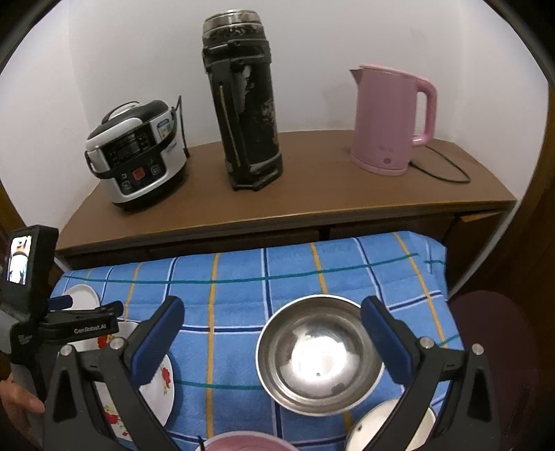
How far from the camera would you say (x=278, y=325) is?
209 millimetres

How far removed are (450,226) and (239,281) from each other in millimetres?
495

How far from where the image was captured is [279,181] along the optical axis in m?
0.40

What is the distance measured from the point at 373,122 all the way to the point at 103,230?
62.0 centimetres

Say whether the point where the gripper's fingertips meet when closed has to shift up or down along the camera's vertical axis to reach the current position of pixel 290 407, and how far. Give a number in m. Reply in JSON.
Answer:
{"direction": "down", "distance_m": 0.114}

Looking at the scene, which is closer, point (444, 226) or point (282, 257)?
point (282, 257)

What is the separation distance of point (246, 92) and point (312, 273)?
296 mm

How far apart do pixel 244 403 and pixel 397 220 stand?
0.39 m

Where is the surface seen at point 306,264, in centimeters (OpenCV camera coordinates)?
(5.5, 4.1, 32.0)

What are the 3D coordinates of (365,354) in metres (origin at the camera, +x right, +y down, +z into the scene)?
(0.097, 0.120, 0.177)

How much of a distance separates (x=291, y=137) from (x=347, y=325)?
529 mm

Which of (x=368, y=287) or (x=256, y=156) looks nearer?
(x=368, y=287)

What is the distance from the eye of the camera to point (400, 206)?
328 mm

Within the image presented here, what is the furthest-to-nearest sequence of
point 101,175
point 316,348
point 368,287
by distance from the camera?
point 101,175 > point 368,287 > point 316,348

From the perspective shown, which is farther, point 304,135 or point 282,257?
point 304,135

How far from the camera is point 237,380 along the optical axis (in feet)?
0.70

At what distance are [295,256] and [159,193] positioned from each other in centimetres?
30.5

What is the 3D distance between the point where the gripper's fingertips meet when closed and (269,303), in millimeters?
161

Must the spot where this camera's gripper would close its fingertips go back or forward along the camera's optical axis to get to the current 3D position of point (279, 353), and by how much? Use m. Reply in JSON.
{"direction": "forward", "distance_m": 0.072}

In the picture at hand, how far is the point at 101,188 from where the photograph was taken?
53.3 cm

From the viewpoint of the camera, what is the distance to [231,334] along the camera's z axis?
0.26m

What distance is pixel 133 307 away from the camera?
0.935 feet

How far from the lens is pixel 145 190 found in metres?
0.36

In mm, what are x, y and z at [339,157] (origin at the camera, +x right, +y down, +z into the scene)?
(162, -189, 461)

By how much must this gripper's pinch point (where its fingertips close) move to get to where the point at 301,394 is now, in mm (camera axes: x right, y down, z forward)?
(28, 114, 32)

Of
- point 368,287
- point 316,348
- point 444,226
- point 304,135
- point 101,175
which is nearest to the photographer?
point 316,348

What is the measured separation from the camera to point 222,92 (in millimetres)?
248
